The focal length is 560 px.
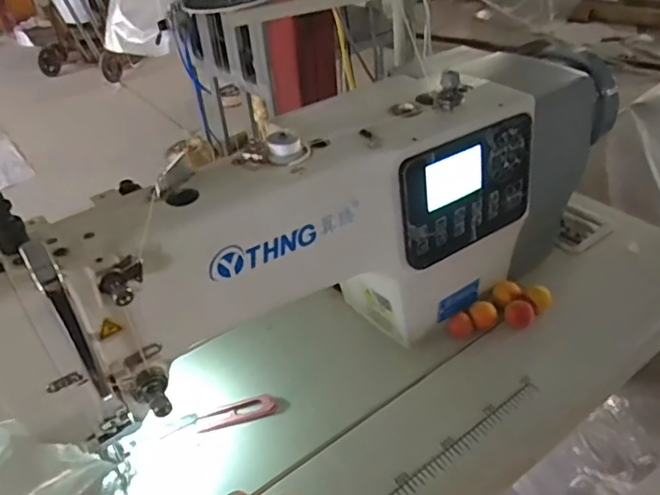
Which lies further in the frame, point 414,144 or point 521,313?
point 521,313

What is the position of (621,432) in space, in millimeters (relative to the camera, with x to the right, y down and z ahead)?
(481, 306, 915)

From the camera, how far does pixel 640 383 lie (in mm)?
1031

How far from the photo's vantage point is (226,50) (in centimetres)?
180.0

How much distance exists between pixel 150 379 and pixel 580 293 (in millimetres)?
516

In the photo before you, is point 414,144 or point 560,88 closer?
point 414,144

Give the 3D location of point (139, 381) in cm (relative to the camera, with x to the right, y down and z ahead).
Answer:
(-12.8, 9.0, 37.7)

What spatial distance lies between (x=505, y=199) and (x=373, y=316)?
173 mm

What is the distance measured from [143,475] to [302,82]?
2.710ft

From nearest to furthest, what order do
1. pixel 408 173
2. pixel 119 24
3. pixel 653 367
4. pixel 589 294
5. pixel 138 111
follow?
pixel 408 173 → pixel 589 294 → pixel 653 367 → pixel 119 24 → pixel 138 111

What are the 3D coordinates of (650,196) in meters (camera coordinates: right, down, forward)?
(0.896, -0.144, 1.549)

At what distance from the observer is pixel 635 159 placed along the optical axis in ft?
5.164

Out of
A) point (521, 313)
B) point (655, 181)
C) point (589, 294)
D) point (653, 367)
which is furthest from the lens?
point (655, 181)

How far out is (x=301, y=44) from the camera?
41.79 inches

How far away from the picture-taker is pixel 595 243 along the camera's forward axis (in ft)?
2.104

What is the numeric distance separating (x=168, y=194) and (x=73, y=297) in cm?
9.4

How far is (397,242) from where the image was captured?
45.4 centimetres

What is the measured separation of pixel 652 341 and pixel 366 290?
0.362 meters

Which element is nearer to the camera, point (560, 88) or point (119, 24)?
point (560, 88)

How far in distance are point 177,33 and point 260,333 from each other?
162.4 cm

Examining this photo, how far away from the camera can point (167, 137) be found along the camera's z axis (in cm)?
243.9

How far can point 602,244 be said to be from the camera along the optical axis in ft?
2.090

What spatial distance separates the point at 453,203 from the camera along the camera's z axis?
46.8cm
